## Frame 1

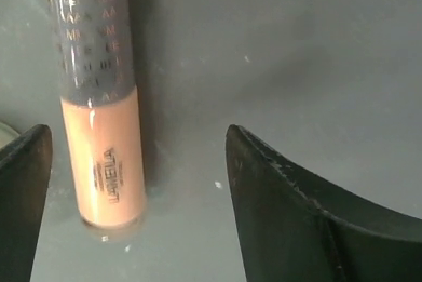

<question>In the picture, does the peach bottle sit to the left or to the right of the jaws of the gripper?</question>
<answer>left</answer>
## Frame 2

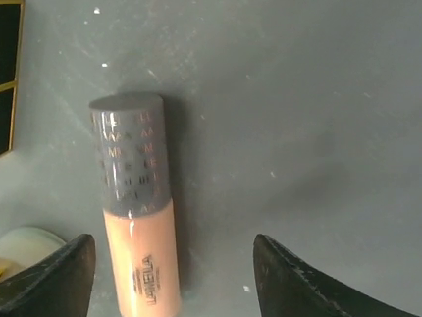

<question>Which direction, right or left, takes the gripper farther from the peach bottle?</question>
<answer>right</answer>
